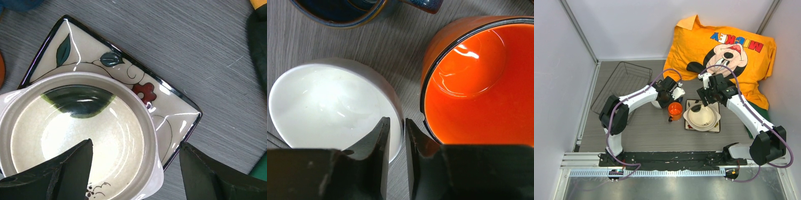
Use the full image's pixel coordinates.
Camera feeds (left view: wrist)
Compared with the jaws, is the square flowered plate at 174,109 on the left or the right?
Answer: right
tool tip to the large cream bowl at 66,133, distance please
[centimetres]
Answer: ~12.2 cm
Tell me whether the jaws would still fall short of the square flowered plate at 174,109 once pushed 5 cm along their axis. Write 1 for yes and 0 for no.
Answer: 1
